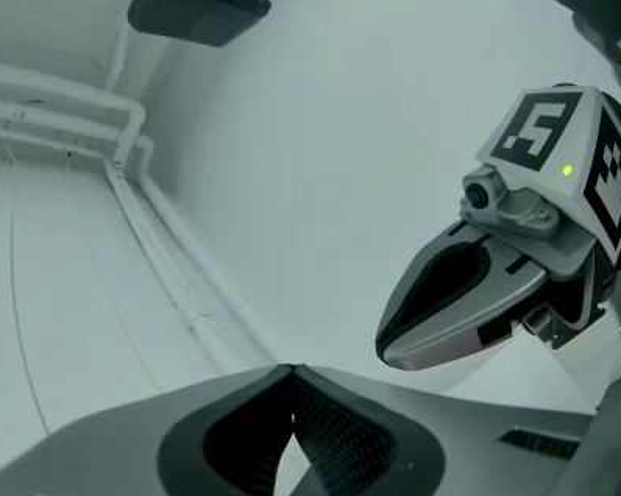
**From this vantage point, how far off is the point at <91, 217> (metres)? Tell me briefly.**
Relative to the camera, the point at <91, 217> sits at a depth of 0.784 metres.

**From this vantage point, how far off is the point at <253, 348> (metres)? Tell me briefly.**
Relative to the camera, the point at <253, 348> sits at a depth of 0.840 metres.

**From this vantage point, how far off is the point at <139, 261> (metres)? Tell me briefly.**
Relative to the camera, the point at <139, 261> sits at a depth of 0.807 metres.

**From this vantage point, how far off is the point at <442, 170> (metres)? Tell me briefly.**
Relative to the camera, the point at <442, 170> sits at a depth of 0.774 metres.

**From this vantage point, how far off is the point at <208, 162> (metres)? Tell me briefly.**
Relative to the camera, the point at <208, 162> sits at a depth of 1.255 metres.

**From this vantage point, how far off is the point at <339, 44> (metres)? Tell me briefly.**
Relative to the camera, the point at <339, 44> sits at a depth of 0.909 metres.

